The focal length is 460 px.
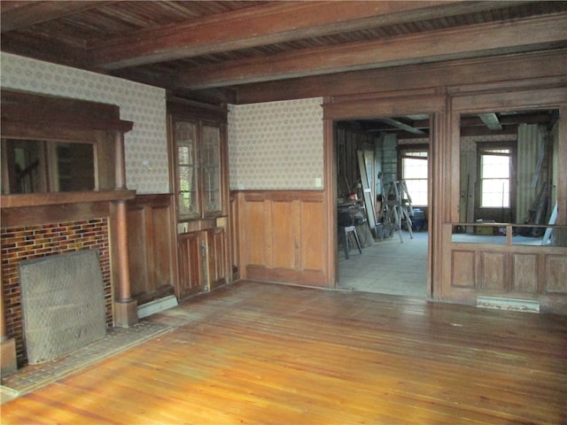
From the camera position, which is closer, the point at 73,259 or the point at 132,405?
the point at 132,405

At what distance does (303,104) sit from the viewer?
6137mm

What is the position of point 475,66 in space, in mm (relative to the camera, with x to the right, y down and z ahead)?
(2129, -1618, 5078)

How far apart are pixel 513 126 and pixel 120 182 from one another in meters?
10.1

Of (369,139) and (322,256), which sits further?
(369,139)

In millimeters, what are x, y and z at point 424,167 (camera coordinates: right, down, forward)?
(3939, -1247, 12750)

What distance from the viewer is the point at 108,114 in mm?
4582

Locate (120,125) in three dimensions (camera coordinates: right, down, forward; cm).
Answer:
(-162, -86, 453)

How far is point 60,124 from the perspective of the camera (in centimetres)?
403

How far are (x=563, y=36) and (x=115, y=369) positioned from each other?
469cm

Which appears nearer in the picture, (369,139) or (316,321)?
(316,321)

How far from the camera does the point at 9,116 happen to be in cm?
359

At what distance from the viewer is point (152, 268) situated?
521cm

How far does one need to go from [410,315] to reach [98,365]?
10.2 feet

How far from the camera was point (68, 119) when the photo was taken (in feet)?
13.4

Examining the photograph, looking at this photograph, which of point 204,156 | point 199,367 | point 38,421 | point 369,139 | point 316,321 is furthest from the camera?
point 369,139

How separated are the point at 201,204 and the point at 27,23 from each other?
3065 millimetres

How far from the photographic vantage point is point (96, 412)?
3.03 metres

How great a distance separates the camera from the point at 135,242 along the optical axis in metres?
5.00

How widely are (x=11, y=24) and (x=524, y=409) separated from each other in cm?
437

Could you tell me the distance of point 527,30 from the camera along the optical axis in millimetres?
4004

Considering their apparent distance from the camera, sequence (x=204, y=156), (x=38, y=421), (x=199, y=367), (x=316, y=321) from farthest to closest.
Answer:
(x=204, y=156) → (x=316, y=321) → (x=199, y=367) → (x=38, y=421)

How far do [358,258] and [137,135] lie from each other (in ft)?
15.6
